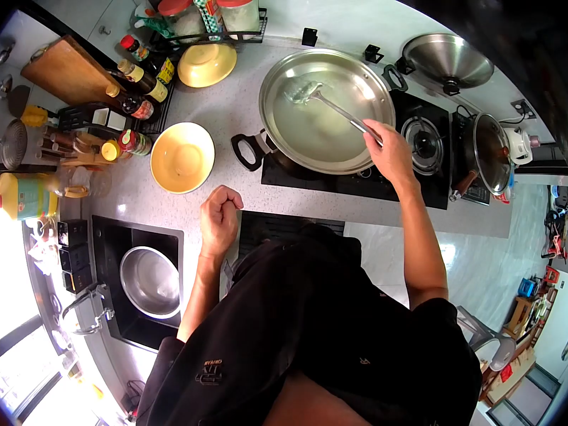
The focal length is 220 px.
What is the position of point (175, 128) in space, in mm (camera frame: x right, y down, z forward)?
(-340, -266, 589)

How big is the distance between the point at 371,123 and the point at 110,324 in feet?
4.153

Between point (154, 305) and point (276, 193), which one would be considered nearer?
point (276, 193)

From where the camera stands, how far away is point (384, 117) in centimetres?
52.8

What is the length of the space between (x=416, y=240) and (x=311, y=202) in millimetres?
366

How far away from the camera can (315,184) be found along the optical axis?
0.874 m

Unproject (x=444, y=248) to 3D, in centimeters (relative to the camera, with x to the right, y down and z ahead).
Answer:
(304.5, 67.0, 329.9)

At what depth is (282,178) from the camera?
2.691 feet

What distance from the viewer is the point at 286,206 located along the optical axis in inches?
26.31

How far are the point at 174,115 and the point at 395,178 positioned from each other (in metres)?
0.678

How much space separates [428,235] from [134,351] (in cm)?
124.4

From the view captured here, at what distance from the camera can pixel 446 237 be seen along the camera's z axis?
64.83 inches

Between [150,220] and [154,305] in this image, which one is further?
[154,305]

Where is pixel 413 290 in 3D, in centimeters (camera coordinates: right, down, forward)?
(26.3, 15.8, 37.0)

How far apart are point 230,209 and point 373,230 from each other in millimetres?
1400

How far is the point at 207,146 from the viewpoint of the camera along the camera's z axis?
63.5cm

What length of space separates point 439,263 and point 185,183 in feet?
2.322

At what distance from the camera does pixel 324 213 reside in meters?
0.680

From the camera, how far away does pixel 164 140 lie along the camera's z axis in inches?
22.50

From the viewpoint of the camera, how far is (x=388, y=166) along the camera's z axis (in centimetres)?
37.5
